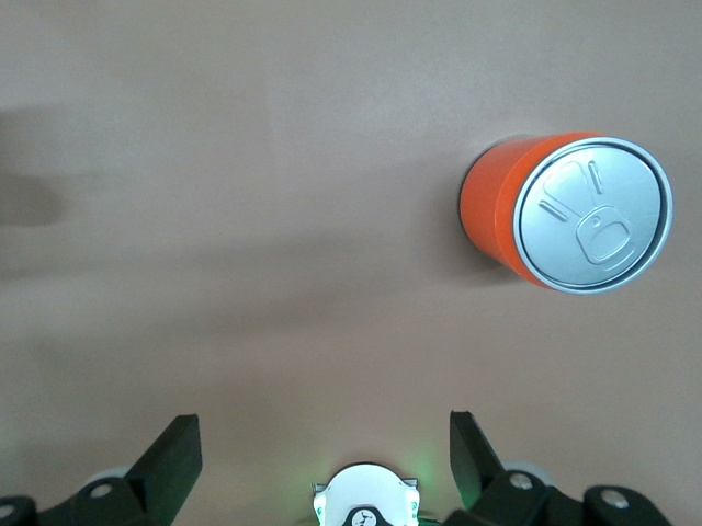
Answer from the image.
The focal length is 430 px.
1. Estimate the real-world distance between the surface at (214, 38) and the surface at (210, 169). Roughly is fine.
18 cm
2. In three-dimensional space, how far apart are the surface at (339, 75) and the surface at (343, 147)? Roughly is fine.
10 cm
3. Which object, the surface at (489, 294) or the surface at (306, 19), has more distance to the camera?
the surface at (489, 294)
